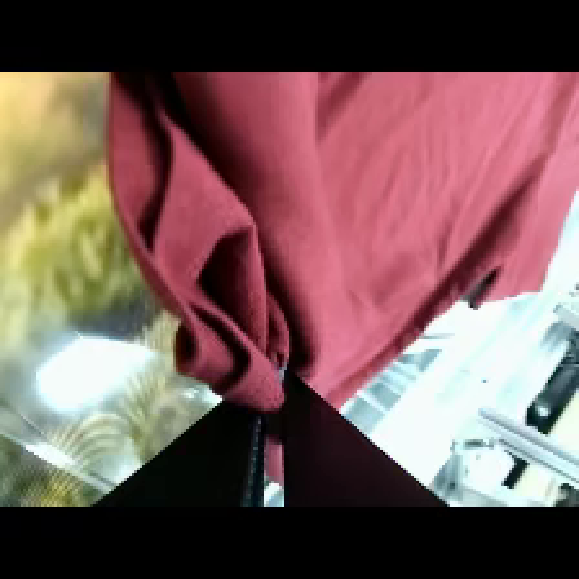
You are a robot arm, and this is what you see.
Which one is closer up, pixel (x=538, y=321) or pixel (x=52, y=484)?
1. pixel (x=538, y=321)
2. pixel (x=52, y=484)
2
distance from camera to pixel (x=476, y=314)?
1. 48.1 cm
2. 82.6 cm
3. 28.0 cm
1
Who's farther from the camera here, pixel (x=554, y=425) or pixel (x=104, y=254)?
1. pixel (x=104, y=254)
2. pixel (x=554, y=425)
2
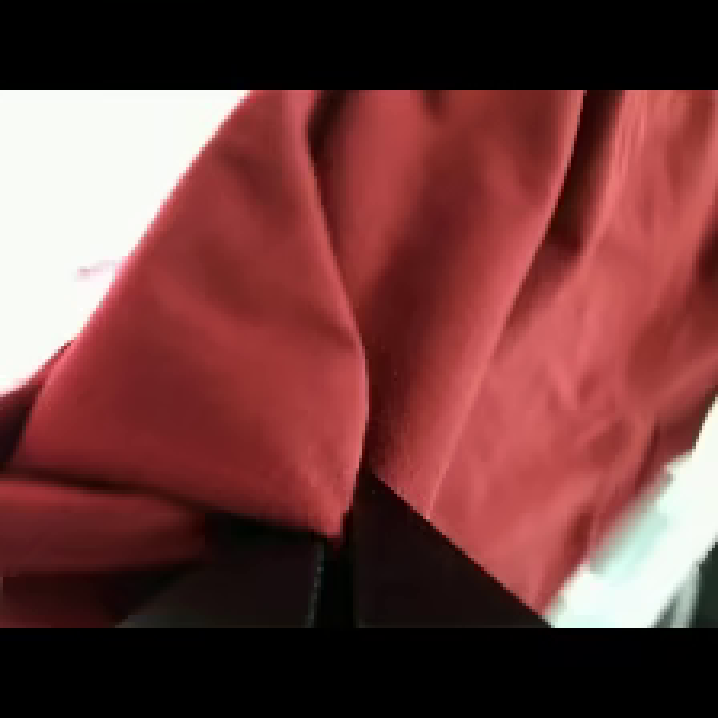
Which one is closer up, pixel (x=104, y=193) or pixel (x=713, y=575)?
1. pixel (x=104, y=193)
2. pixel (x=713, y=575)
1
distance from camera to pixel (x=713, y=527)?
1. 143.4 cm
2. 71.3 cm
2
